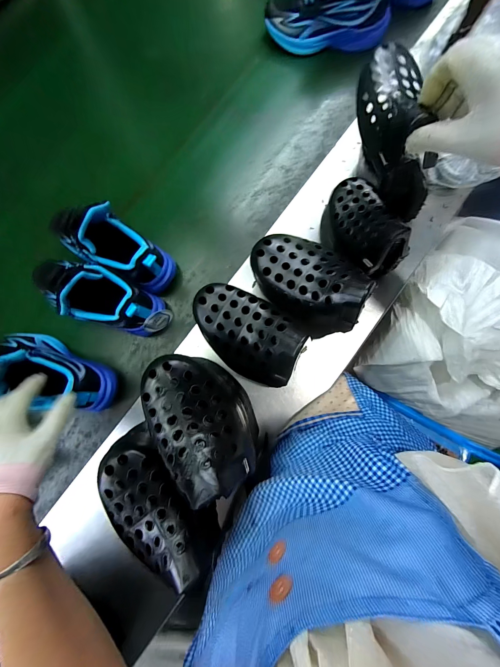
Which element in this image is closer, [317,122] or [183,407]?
[183,407]

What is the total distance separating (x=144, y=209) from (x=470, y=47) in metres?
0.457

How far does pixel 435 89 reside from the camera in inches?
9.94

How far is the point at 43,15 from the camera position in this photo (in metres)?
0.692

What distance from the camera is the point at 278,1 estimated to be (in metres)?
0.497

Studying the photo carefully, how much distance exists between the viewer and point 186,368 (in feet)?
0.910

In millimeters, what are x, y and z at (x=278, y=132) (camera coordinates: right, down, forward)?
(55, -390, 523)

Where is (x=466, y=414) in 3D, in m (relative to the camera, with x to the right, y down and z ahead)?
(0.513, 0.192, 0.638)

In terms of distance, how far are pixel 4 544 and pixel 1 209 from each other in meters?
0.604

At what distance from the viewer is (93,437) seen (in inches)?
18.04

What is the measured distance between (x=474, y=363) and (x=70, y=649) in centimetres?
76.1

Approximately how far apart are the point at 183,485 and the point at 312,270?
10.11 inches

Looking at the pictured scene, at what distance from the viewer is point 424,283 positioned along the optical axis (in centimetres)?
51.0

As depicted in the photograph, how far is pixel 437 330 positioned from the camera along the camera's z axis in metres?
0.520

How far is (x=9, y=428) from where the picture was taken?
29.3cm

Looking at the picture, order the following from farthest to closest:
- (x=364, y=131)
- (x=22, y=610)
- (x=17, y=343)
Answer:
1. (x=17, y=343)
2. (x=364, y=131)
3. (x=22, y=610)

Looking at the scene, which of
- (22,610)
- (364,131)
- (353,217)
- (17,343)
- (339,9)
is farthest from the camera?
(339,9)

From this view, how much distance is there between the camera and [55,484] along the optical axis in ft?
1.478

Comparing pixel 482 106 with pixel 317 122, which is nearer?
pixel 482 106

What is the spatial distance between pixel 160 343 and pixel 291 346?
271 millimetres

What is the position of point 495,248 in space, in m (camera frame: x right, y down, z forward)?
(0.521, -0.181, 0.573)

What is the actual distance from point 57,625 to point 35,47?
1186mm

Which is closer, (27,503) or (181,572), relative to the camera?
(181,572)
